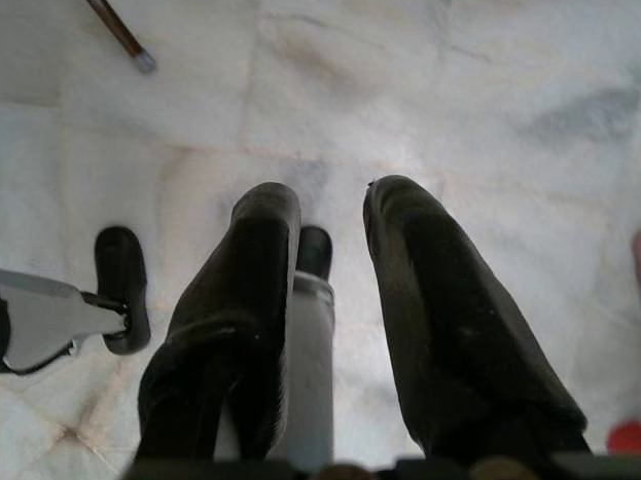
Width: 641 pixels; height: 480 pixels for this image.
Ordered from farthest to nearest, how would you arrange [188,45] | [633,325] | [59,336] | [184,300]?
[633,325] > [188,45] > [59,336] > [184,300]

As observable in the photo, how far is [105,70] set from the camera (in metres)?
0.620

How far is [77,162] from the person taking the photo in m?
0.626

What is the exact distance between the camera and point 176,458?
0.214 ft

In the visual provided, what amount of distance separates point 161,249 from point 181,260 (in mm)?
36

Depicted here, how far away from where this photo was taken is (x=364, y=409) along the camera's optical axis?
0.679 meters

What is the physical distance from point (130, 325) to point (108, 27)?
41.8 centimetres

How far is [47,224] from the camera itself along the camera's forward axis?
25.01 inches

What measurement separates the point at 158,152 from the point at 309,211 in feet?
0.810

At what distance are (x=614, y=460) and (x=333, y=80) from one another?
63.1 centimetres

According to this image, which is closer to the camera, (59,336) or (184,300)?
(184,300)

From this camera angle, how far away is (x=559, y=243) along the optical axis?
2.176 feet

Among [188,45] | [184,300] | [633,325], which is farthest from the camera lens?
[633,325]

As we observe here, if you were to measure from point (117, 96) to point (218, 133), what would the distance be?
0.527ft

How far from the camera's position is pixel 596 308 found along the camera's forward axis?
677 millimetres

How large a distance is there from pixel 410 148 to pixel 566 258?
0.313 metres

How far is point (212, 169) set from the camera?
63.4cm

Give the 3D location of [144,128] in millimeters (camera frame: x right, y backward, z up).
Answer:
(-269, -625, 170)

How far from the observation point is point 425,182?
0.645m

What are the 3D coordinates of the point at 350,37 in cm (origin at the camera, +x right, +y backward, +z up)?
(4.5, -62.5, 31.0)

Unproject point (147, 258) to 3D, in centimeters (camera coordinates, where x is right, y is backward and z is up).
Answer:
(-27.1, -64.5, -2.9)

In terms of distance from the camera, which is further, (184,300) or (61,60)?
(61,60)

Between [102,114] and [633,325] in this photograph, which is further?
[633,325]
